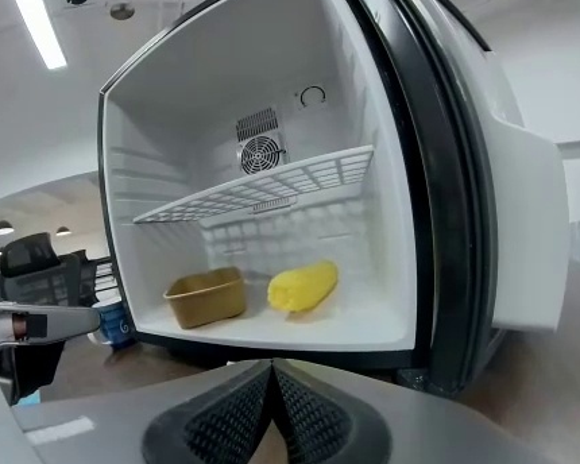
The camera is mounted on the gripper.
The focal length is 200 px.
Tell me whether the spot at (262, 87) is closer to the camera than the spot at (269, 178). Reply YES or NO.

NO

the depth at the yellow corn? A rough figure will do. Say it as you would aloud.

twenty-two centimetres

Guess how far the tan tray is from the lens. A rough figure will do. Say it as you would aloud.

twenty-four centimetres

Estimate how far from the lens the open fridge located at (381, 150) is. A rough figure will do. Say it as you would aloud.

seventeen centimetres

